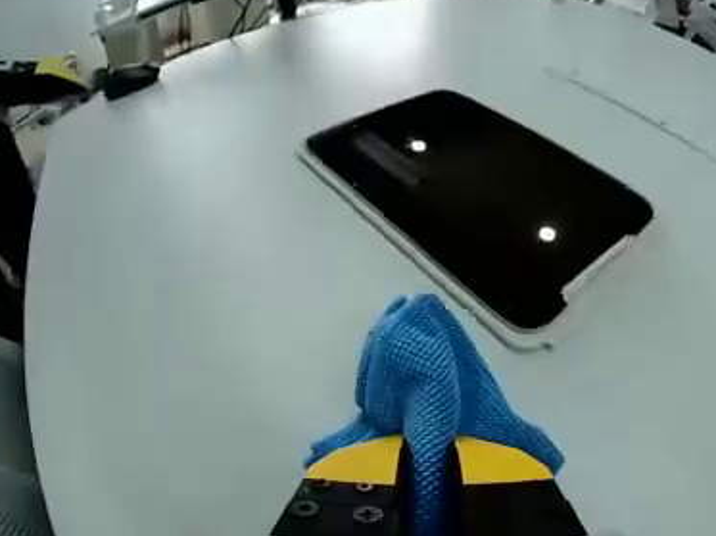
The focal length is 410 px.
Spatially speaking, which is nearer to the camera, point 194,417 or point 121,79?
point 194,417

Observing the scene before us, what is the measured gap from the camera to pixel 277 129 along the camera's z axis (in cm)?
35.2

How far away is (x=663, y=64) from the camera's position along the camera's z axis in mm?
460

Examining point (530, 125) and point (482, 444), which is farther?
point (530, 125)

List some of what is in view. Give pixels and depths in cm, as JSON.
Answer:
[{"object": "cloth", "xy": [427, 383], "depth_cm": 11.6}]

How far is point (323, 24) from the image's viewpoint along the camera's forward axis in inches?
23.96

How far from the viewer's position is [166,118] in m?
0.411

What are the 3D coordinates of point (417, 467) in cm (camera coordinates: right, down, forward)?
(1.5, 5.5, 10.1)

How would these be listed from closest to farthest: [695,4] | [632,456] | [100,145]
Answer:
[632,456] < [100,145] < [695,4]

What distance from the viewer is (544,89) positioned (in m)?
0.376

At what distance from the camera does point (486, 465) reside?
0.090 m

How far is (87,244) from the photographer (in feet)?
0.903

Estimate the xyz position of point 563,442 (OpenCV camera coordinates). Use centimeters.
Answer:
(8.9, 7.9, 15.1)

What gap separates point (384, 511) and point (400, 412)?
44 millimetres

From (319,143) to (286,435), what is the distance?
0.756 ft

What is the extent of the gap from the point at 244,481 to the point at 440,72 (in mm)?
433

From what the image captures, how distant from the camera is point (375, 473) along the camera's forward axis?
0.089 metres

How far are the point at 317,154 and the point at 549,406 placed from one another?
0.240m
